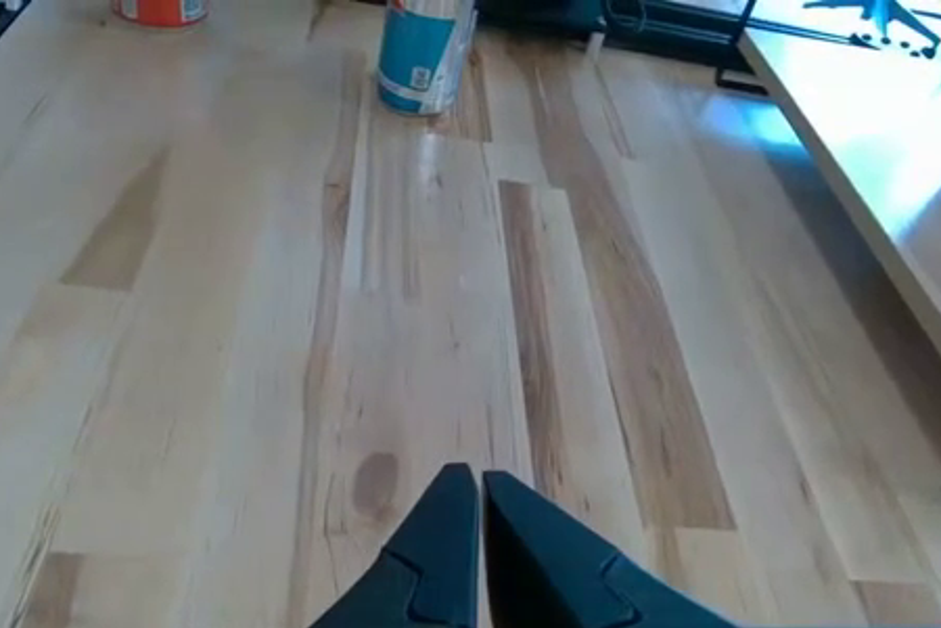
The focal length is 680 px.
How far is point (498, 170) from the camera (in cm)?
42.5
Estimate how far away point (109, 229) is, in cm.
33.2
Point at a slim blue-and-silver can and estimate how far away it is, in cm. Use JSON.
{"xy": [408, 74], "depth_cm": 42.3}
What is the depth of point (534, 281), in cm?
36.4
